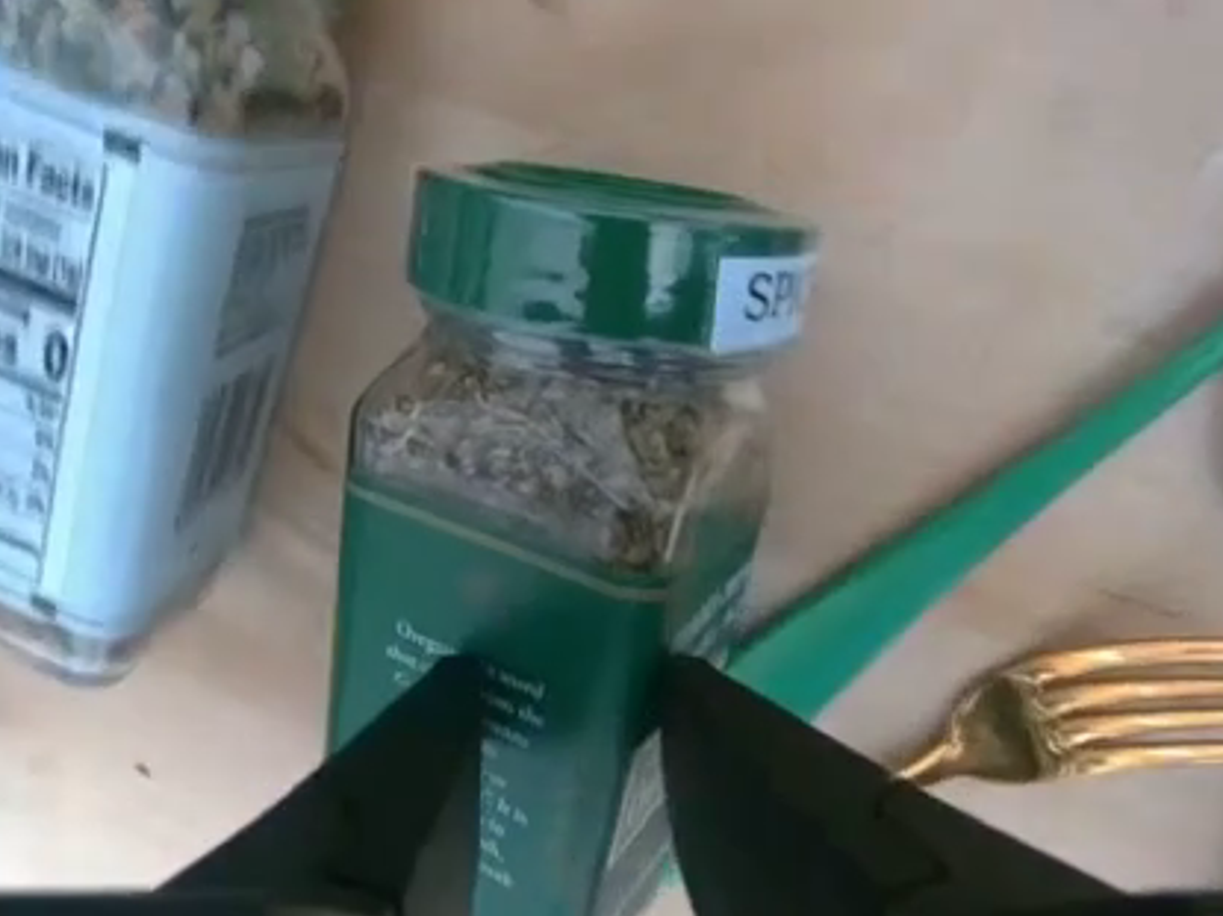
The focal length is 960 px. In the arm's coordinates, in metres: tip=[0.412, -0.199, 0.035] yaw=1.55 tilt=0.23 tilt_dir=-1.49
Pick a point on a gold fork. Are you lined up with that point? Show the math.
Gold fork: at (1159, 714)
Where the gripper would land: (576, 701)
Offset right in the image: about 0.077 m
Offset up in the image: about -0.014 m
Image right, in the arm's axes = (cos(yaw), sin(yaw)) = (cos(1.55), sin(1.55)) = (0.021, 1.000)
Image up, in the arm's axes = (-sin(yaw), cos(yaw)) = (-1.000, 0.021)
Move = offset right * image right + offset up * image up = 0.077 * (0.021, 1.000) + (-0.014) * (-1.000, 0.021) = (0.016, 0.077) m
Goal = tip + move = (0.412, -0.199) + (0.016, 0.077) = (0.428, -0.122) m
Length of the move = sqrt(0.016^2 + 0.077^2) = 0.079 m
Lined up (within 0.02 m)? 0.079 >= 0.02, so no
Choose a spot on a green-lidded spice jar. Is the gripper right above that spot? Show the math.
Green-lidded spice jar: at (555, 561)
Where the gripper would land: (576, 701)
Offset right in the image: about -0.001 m
Offset up in the image: about 0.021 m
Image right, in the arm's axes = (cos(yaw), sin(yaw)) = (cos(1.55), sin(1.55)) = (0.021, 1.000)
Image up, in the arm's axes = (-sin(yaw), cos(yaw)) = (-1.000, 0.021)
Move = offset right * image right + offset up * image up = -0.001 * (0.021, 1.000) + 0.021 * (-1.000, 0.021) = (-0.021, -0.001) m
Goal = tip + move = (0.412, -0.199) + (-0.021, -0.001) = (0.391, -0.200) m
Length of the move = sqrt((-0.021)^2 + (-0.001)^2) = 0.021 m
Lined up (within 0.02 m)? 0.021 >= 0.02, so no
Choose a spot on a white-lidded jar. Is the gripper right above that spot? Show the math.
White-lidded jar: at (83, 322)
Where the gripper would land: (576, 701)
Offset right in the image: about -0.054 m
Offset up in the image: about 0.042 m
Image right, in the arm's axes = (cos(yaw), sin(yaw)) = (cos(1.55), sin(1.55)) = (0.021, 1.000)
Image up, in the arm's axes = (-sin(yaw), cos(yaw)) = (-1.000, 0.021)
Move = offset right * image right + offset up * image up = -0.054 * (0.021, 1.000) + 0.042 * (-1.000, 0.021) = (-0.043, -0.053) m
Goal = tip + move = (0.412, -0.199) + (-0.043, -0.053) = (0.369, -0.252) m
Length of the move = sqrt((-0.043)^2 + (-0.053)^2) = 0.068 m
Lined up (within 0.02 m)? 0.068 >= 0.02, so no
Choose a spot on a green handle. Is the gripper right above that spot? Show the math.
Green handle: at (1012, 499)
Where the gripper would land: (576, 701)
Offset right in the image: about 0.054 m
Offset up in the image: about 0.014 m
Image right, in the arm's axes = (cos(yaw), sin(yaw)) = (cos(1.55), sin(1.55)) = (0.021, 1.000)
Image up, in the arm's axes = (-sin(yaw), cos(yaw)) = (-1.000, 0.021)
Move = offset right * image right + offset up * image up = 0.054 * (0.021, 1.000) + 0.014 * (-1.000, 0.021) = (-0.013, 0.054) m
Goal = tip + move = (0.412, -0.199) + (-0.013, 0.054) = (0.399, -0.145) m
Length of the move = sqrt((-0.013)^2 + 0.054^2) = 0.056 m
Lined up (within 0.02 m)? 0.056 >= 0.02, so no
